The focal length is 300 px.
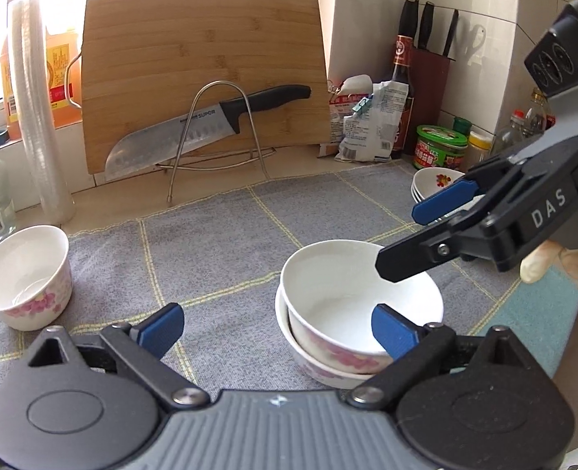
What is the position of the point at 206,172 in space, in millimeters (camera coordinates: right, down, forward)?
(-124, -95, 443)

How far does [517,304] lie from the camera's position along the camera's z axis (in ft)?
0.883

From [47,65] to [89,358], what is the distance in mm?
414

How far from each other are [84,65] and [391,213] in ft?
1.469

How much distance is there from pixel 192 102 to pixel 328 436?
1.270 ft

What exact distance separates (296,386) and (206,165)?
0.367 meters

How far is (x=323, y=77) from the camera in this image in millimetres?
419

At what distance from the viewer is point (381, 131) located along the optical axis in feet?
1.625

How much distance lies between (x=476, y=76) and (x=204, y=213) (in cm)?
58.5

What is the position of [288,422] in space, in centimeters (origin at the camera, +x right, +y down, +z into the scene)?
(0.0, 3.4, 4.8)

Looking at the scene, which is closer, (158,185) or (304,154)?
(158,185)

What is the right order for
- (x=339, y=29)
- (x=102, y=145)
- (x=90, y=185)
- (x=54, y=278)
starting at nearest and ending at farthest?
1. (x=54, y=278)
2. (x=102, y=145)
3. (x=90, y=185)
4. (x=339, y=29)

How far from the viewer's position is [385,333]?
0.414ft

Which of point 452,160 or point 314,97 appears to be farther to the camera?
point 452,160

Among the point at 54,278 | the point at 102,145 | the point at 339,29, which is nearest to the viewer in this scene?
the point at 54,278

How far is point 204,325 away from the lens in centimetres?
23.1

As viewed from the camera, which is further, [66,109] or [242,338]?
[66,109]

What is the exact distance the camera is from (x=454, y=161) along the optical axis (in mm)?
485

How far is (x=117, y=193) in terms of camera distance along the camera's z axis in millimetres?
381

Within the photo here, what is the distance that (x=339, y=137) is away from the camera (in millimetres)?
517

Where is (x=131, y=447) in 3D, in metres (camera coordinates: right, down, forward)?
(-0.026, 0.036, 0.037)

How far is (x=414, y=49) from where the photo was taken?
462mm

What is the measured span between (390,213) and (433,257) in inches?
11.17
